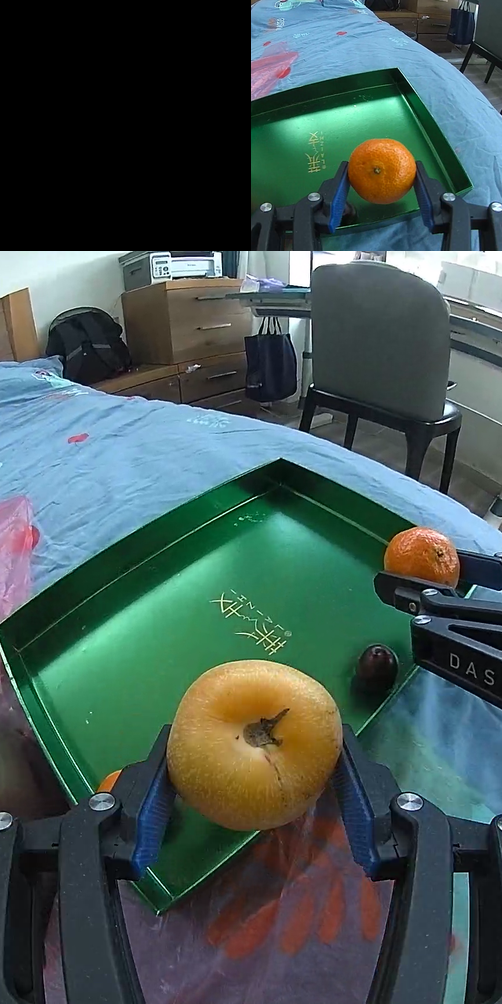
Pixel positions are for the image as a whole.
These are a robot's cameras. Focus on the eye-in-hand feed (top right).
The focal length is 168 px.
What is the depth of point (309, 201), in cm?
7.2
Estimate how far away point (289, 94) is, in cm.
24.8
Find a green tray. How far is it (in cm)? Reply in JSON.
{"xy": [427, 115], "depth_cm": 20.0}
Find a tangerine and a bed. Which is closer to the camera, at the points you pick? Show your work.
Tangerine: pixel (382, 171), depth ≈ 9.2 cm
Bed: pixel (337, 21), depth ≈ 71.9 cm
Compare the depths: 9.2 < 71.9
Closer to the camera: tangerine
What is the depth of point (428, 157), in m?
0.188
